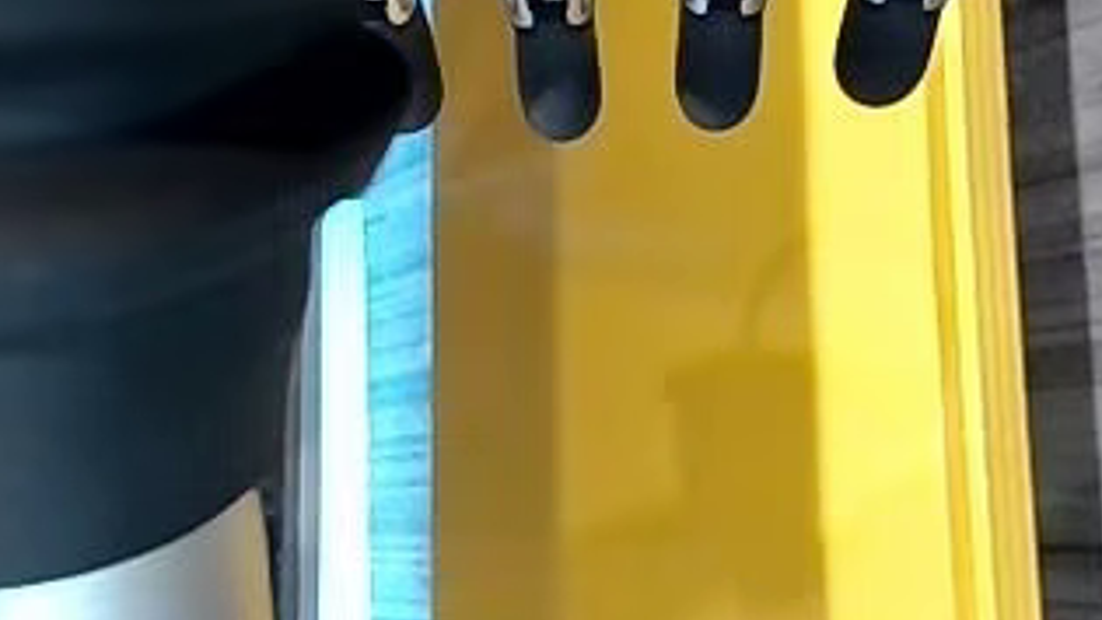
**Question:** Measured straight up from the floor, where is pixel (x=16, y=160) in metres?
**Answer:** 0.605

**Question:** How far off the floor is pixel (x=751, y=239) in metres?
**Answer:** 0.181

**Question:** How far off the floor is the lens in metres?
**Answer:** 0.622

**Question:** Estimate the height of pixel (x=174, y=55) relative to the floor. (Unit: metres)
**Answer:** 0.599

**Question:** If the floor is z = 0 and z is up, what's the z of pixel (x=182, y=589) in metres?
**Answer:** 0.589

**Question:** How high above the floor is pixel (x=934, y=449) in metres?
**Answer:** 0.191

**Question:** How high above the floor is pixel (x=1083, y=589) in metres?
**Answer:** 0.000

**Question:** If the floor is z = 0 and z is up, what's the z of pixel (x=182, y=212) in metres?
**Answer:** 0.597

